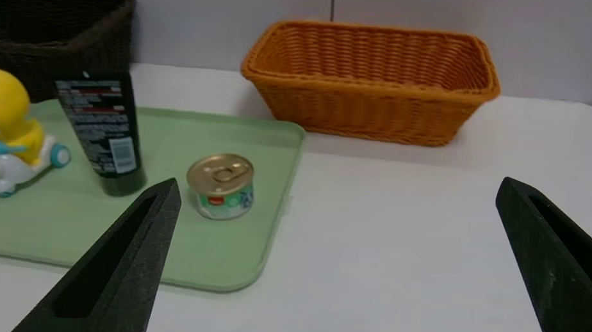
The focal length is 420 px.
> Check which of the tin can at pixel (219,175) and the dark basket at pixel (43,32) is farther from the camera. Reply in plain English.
Given the tin can at pixel (219,175) and the dark basket at pixel (43,32), the farther one from the lens is the dark basket.
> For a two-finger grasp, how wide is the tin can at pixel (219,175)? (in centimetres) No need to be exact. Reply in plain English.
The estimated width of the tin can at pixel (219,175) is 6 cm.
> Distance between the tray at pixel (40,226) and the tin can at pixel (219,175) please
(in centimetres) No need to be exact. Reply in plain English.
A straight line from the tray at pixel (40,226) to the tin can at pixel (219,175) would be 18 cm long.
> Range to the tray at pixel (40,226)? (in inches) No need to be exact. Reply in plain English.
Looking through the camera, the tray at pixel (40,226) is about 16 in away.
